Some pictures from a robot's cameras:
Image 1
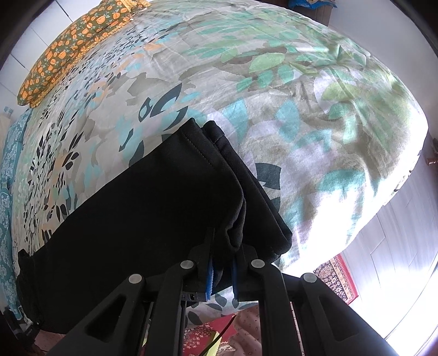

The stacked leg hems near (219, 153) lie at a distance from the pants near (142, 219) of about 3in.
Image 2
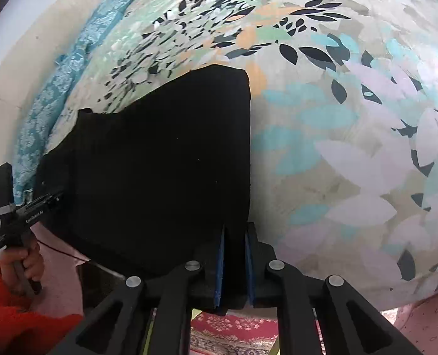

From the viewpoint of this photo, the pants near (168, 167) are 6in away.
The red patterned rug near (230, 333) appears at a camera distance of 20in.
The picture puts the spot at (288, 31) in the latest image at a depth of 6in.
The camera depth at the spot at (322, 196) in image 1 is 5in.
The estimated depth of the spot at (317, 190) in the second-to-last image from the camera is 5in.
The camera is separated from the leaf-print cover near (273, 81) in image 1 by 6in.
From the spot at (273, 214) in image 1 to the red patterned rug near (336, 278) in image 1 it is 25in.
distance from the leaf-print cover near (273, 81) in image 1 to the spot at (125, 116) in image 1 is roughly 8in
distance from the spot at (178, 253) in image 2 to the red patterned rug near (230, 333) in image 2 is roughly 24in
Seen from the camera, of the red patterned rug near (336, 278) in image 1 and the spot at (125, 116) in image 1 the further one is the red patterned rug near (336, 278) in image 1.
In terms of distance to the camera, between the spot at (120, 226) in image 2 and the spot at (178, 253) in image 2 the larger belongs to the spot at (120, 226) in image 2.
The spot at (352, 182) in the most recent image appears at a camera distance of 4in.
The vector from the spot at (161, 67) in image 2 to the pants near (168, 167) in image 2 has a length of 7in.
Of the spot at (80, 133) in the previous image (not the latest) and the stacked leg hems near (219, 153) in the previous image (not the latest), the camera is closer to the stacked leg hems near (219, 153) in the previous image (not the latest).
